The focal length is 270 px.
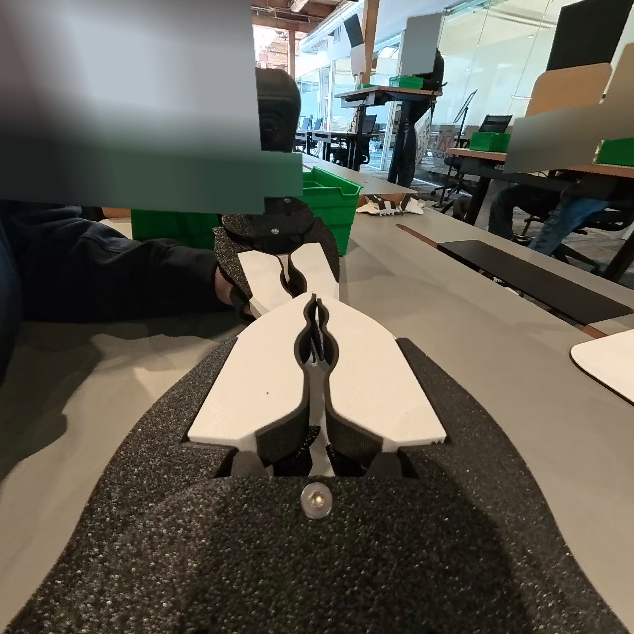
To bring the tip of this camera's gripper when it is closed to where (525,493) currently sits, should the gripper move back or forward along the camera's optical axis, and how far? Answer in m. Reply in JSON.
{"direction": "back", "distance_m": 0.090}

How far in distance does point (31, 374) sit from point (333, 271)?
0.251 m

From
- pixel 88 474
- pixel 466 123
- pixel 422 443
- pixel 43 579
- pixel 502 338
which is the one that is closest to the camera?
pixel 422 443

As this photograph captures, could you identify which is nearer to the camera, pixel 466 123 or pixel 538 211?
pixel 538 211

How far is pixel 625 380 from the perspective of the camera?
22.8cm

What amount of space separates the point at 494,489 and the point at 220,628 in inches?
2.05

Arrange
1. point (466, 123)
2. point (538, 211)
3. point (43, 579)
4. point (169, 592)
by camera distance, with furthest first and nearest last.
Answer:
1. point (466, 123)
2. point (538, 211)
3. point (43, 579)
4. point (169, 592)

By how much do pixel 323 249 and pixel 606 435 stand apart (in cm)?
24.1

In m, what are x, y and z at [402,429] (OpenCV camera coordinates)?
(0.021, 0.027, 0.065)

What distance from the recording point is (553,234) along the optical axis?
1520 mm

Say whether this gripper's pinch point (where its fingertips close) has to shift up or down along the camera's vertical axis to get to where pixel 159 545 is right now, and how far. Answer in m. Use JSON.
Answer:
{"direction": "down", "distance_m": 0.047}

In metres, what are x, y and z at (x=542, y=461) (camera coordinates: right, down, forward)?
(0.145, 0.093, 0.171)

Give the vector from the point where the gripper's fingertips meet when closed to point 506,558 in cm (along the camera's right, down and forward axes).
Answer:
(2.9, 4.8, -10.1)

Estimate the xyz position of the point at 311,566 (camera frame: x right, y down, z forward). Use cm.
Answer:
(-0.1, 3.8, 4.1)

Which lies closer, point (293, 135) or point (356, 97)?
point (293, 135)

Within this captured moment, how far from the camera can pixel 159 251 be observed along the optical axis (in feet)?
0.813

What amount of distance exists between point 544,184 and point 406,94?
6.219 ft

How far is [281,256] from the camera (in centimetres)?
21.5

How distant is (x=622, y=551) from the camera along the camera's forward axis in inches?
5.33

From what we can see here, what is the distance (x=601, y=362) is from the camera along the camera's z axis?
24.5cm

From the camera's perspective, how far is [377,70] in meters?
4.889

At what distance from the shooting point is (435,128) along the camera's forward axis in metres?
4.559

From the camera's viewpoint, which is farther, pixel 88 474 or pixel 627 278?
pixel 627 278

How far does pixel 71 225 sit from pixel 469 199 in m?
2.852

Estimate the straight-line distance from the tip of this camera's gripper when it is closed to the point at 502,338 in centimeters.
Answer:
23.1

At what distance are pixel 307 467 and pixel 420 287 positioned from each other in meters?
0.274

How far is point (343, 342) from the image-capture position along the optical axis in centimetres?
9.3
